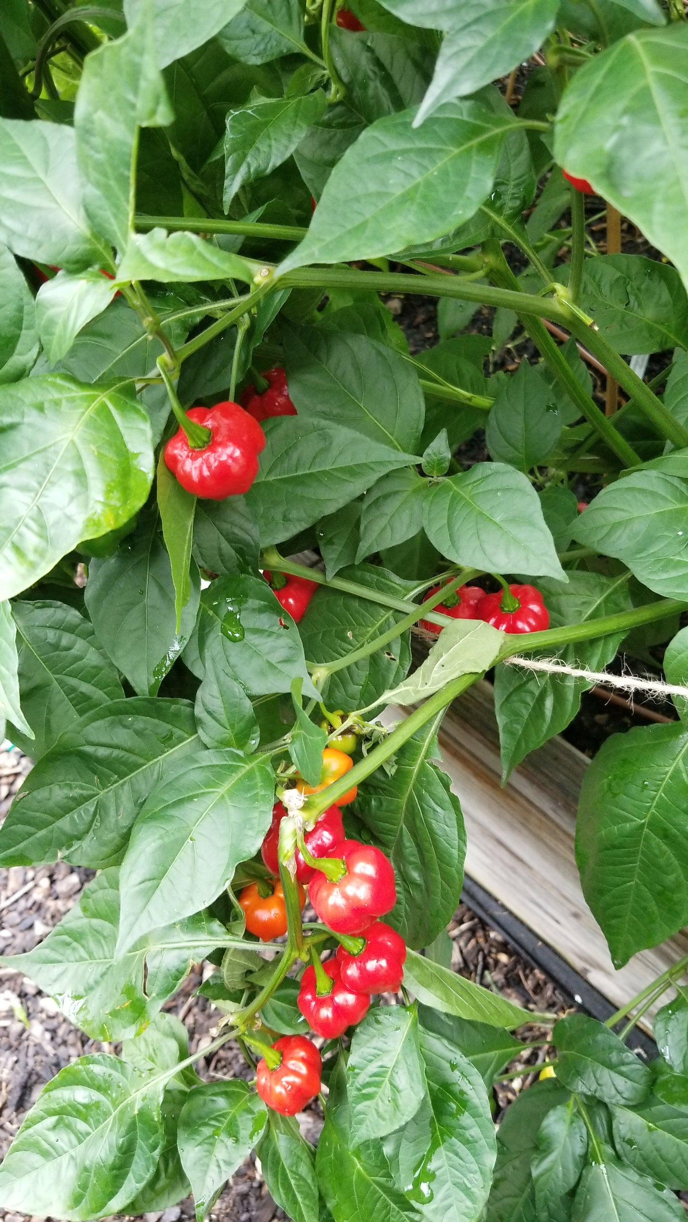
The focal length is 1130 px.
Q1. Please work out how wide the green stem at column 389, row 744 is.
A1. About 0.007m

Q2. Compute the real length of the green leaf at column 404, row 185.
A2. About 0.092m

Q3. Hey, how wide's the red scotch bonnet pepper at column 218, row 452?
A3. About 0.040m

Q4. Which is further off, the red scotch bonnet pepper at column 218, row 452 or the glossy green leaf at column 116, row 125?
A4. The red scotch bonnet pepper

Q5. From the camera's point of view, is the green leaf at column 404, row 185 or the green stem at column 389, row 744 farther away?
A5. The green stem

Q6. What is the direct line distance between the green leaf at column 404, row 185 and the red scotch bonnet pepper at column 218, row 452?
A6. About 0.128m

